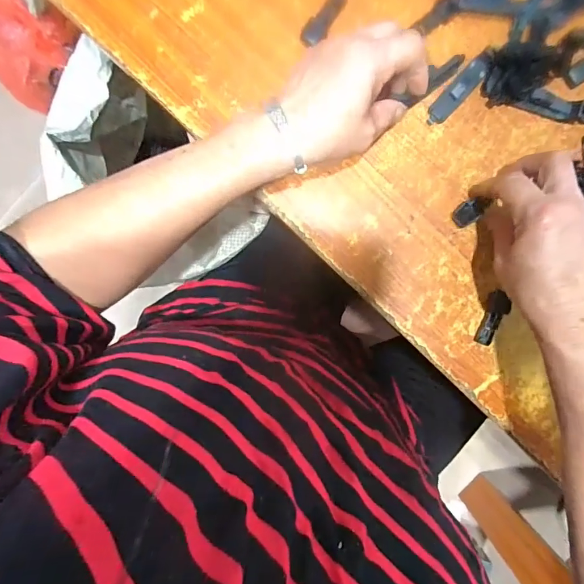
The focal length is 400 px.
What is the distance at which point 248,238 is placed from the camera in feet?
1.475

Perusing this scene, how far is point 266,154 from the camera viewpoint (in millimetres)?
280

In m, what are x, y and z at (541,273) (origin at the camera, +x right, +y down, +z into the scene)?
(0.173, -0.013, 0.268)

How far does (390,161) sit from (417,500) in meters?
0.270

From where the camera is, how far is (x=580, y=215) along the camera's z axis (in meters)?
0.262

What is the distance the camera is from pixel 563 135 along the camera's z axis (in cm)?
35.1

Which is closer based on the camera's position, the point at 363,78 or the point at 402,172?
the point at 363,78

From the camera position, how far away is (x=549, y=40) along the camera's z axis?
13.42 inches

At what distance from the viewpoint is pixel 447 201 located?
0.354m

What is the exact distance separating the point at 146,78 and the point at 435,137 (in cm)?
25.4

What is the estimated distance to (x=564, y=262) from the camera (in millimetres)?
263

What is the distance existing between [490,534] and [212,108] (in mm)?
947

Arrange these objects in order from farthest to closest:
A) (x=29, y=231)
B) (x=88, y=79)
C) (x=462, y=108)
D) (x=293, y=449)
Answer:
(x=88, y=79) → (x=462, y=108) → (x=29, y=231) → (x=293, y=449)

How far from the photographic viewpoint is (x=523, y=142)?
35.2 cm

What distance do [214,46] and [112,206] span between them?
18.2 centimetres

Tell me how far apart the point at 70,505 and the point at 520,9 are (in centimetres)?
46.4

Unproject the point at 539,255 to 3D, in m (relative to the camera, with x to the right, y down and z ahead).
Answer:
(0.170, -0.025, 0.266)

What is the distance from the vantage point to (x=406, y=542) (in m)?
0.208

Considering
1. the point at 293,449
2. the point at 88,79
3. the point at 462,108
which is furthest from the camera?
the point at 88,79

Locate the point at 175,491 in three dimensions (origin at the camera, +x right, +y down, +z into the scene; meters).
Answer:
(-0.047, 0.081, 0.161)

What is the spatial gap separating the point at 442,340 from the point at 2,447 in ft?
1.059

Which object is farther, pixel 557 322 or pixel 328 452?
pixel 557 322

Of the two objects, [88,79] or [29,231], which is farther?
[88,79]
